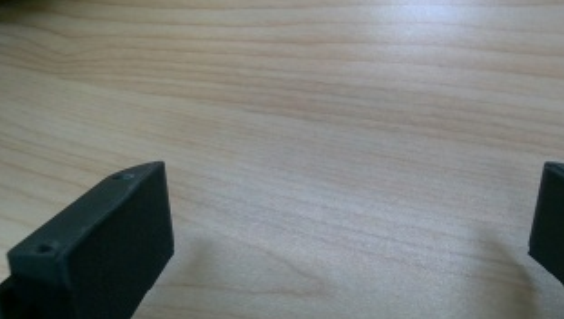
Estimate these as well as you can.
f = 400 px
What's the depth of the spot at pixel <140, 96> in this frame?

around 14.0 cm

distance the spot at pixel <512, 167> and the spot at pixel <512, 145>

around 0.8 cm

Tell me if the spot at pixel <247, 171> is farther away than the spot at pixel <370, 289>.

yes

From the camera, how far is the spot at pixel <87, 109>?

around 13.9 cm

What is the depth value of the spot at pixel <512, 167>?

around 11.3 cm

